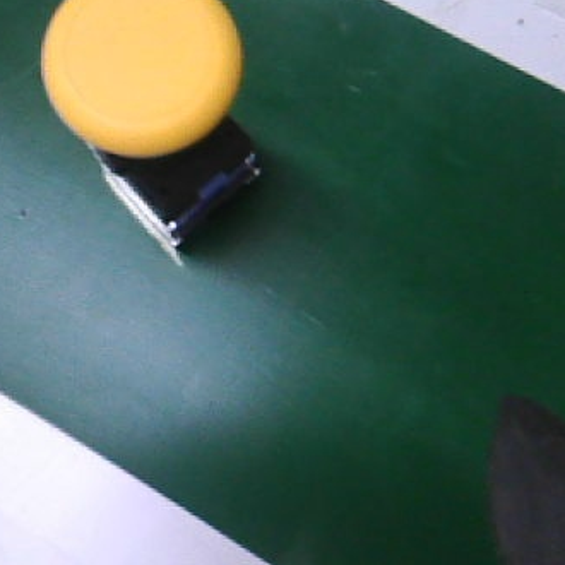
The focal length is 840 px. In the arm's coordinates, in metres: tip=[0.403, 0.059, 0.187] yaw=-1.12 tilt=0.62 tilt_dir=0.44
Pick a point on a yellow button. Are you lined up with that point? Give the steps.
Yellow button: pixel (141, 53)
Going straight down, the gripper lands at: (234, 474)
Offset right in the image ≈ -0.016 m
Offset up in the image ≈ 0.075 m
Image right, in the arm's axes = (cos(yaw), sin(yaw)) = (cos(-1.12), sin(-1.12)) = (0.436, -0.900)
Image up, in the arm's axes = (-sin(yaw), cos(yaw)) = (0.900, 0.436)
Move = offset right × image right + offset up × image up = -0.016 × (0.436, -0.900) + 0.075 × (0.900, 0.436) = (0.061, 0.047) m
Goal = tip + move = (0.403, 0.059) + (0.061, 0.047) = (0.464, 0.106) m
Length of the move = √(0.061² + 0.047²) = 0.077 m
Lined up (within 0.02 m)? 0.077 ≥ 0.02, so no
